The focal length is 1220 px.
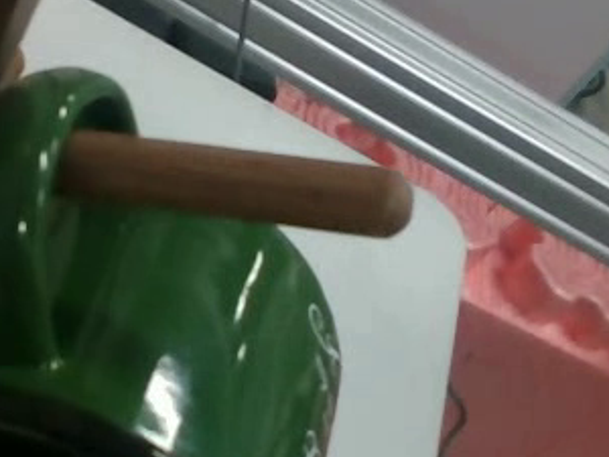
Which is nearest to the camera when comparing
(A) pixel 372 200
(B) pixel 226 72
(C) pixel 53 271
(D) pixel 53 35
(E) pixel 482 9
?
(A) pixel 372 200

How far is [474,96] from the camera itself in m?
0.918

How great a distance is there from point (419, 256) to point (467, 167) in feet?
0.966

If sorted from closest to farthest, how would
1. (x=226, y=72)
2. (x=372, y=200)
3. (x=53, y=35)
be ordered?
(x=372, y=200)
(x=53, y=35)
(x=226, y=72)

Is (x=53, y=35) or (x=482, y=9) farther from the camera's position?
(x=482, y=9)

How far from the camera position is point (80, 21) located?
649 millimetres

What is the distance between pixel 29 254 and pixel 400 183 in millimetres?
48

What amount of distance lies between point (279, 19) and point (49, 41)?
0.280 meters

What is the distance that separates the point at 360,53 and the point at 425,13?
210 mm

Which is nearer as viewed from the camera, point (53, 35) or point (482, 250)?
point (53, 35)

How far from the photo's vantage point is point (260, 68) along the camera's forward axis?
98.3cm

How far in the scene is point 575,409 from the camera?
1.155 m

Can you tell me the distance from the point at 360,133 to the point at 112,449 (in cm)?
94.6

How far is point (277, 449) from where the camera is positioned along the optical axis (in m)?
0.180

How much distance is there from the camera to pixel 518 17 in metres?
1.088

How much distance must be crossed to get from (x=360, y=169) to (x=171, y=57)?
1.717 feet

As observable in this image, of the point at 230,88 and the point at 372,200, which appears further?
the point at 230,88

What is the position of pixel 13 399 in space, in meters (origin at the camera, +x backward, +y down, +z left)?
(-0.155, 0.022, 0.037)

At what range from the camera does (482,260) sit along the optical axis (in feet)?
3.605

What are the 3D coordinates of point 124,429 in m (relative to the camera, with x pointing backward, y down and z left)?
(-0.157, 0.026, 0.023)

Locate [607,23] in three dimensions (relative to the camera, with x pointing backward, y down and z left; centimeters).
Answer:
(-108.5, -17.1, -25.3)

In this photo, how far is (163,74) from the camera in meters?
0.654

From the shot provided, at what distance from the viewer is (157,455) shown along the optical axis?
0.156 meters
